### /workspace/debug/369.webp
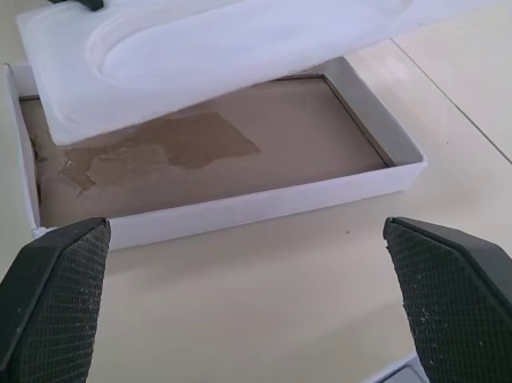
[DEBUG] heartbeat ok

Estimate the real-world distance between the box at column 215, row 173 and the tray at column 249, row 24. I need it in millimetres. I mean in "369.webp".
70 millimeters
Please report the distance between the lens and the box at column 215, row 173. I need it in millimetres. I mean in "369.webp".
217 millimeters
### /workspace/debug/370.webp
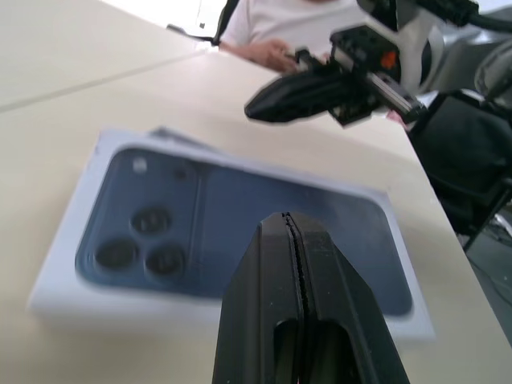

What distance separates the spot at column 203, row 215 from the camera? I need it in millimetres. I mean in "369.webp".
184 millimeters
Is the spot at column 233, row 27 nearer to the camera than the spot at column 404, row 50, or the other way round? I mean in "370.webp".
the spot at column 404, row 50
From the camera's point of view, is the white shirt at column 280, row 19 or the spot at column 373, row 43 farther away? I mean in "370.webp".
the white shirt at column 280, row 19
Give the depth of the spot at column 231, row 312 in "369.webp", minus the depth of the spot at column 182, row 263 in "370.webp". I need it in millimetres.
35 millimeters
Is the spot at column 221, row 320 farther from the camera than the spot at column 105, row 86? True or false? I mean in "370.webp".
false
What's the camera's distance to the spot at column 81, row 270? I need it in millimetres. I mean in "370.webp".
121 millimeters
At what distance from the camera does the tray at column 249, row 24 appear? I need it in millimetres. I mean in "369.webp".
180 millimeters
